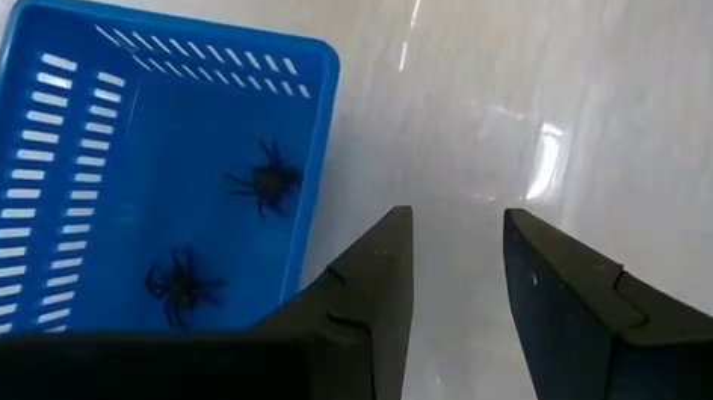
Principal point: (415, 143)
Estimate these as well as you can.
[request] Give the black spider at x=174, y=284's coordinates in the camera frame, in millimeters, with axes x right, y down, z forward.
[reply] -104, 61, 211
